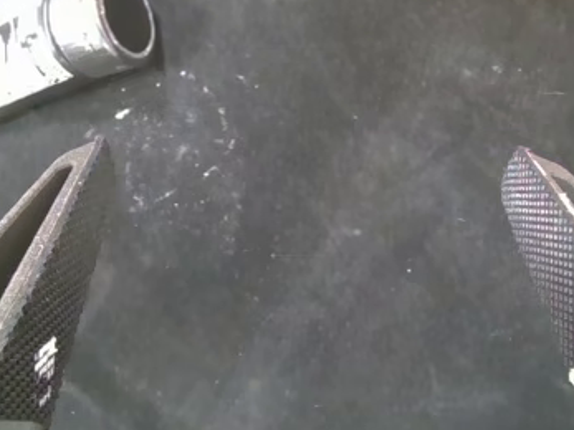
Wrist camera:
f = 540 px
Can you tell how far the tube at column 48, row 35 is from the camera? (Unit: cm) Answer in JSON. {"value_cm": 24}
How much distance lies between the point at column 359, row 391 and the tube at column 48, row 35, point to point? (Unit: cm) Answer in JSON. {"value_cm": 22}
Camera distance of the point at column 167, row 424? (Unit: cm) Answer in JSON. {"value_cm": 29}
